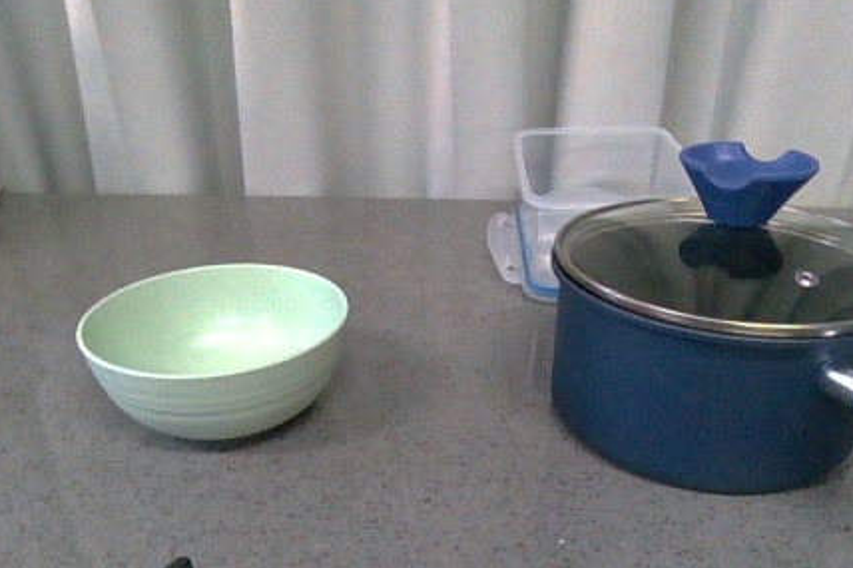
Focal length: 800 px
If I'm looking through this camera, how far away is the green bowl? Roughly is fine. Spell it out.
forty-six centimetres
For a two-finger grasp, how wide is the green bowl? Roughly is fine. Spell it out.
twelve centimetres
